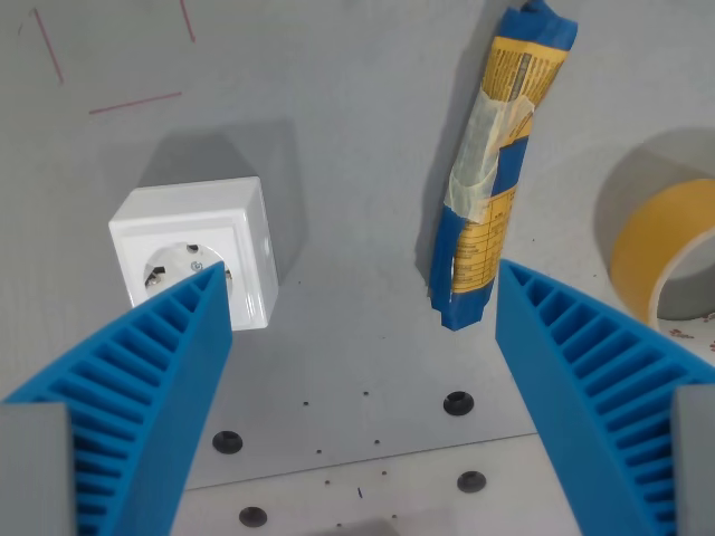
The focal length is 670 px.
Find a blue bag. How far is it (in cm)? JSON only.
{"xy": [492, 168], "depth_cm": 30.4}
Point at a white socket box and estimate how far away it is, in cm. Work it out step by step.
Position in the image: (201, 251)
Opposite edges: (121, 265), (271, 250)
Size in pixels = √((271 - 121)² + (265 - 250)²) = 151 px
True size ≈ 7.1 cm
Depth = focal length × true size / size in pixels = 670 × 7.1 / 151 = 31.5 cm
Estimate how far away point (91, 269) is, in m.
0.36
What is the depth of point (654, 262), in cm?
32.1
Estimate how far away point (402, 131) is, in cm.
33.1
